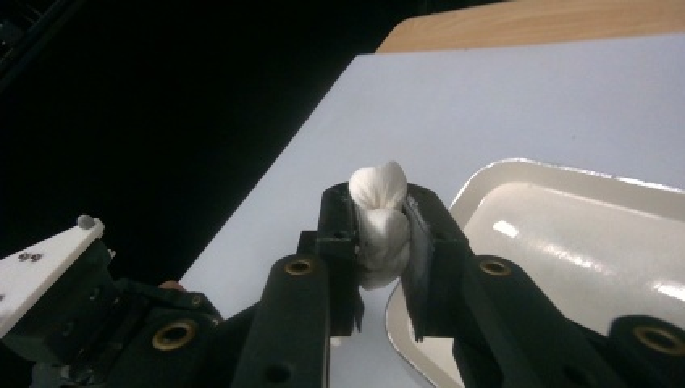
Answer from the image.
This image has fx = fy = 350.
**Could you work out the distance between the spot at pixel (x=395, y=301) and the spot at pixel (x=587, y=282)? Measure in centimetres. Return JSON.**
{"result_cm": 11}

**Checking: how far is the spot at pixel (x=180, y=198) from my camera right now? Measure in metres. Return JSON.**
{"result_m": 0.61}

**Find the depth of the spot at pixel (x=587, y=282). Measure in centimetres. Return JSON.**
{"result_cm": 19}

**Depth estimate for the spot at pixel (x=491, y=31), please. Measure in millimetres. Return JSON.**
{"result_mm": 387}

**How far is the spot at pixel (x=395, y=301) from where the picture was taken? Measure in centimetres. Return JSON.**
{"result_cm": 24}

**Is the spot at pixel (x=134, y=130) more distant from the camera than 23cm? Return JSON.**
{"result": true}

